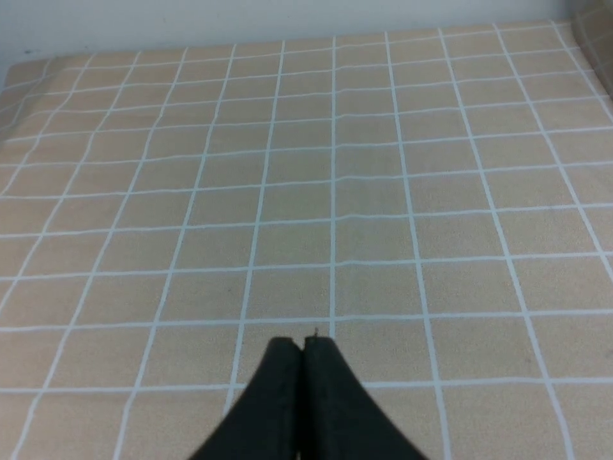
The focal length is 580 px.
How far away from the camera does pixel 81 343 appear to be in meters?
0.298

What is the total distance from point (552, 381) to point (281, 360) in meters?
0.197

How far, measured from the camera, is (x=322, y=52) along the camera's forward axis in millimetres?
524

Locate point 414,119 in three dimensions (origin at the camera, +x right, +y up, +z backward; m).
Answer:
(0.079, 0.081, -0.427)

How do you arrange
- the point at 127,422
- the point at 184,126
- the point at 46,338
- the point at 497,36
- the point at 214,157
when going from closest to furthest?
the point at 127,422, the point at 46,338, the point at 214,157, the point at 184,126, the point at 497,36

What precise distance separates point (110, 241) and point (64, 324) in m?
0.065

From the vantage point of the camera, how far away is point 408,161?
390 millimetres

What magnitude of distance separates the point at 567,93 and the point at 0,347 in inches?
16.15

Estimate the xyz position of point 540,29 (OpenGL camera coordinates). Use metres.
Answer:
(0.204, 0.175, -0.516)

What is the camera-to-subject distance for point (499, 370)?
0.265m

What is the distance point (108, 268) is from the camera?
0.339 m

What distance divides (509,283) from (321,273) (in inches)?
3.87

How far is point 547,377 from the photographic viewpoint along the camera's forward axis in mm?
260

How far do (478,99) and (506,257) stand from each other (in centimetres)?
16.8

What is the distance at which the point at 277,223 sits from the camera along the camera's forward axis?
0.355 metres

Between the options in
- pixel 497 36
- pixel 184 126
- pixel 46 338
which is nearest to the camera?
pixel 46 338

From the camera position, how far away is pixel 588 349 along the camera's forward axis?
10.60 inches

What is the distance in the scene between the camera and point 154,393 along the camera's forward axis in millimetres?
272

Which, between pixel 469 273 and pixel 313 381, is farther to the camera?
pixel 469 273

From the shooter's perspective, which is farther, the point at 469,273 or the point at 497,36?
the point at 497,36

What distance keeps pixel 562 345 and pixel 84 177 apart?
32.4cm

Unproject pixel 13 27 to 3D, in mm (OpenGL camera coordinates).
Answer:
(-290, 201, -568)
